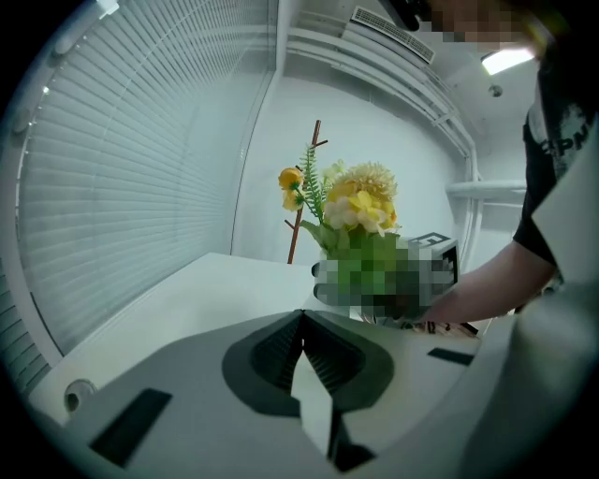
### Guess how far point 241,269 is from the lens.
550 millimetres

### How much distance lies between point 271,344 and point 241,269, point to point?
540 millimetres

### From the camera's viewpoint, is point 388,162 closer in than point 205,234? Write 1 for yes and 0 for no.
0

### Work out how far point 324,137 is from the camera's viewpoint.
1165 millimetres

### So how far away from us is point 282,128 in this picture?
1100 millimetres

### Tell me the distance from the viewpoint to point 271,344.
65 millimetres

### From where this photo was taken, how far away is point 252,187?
1152 millimetres

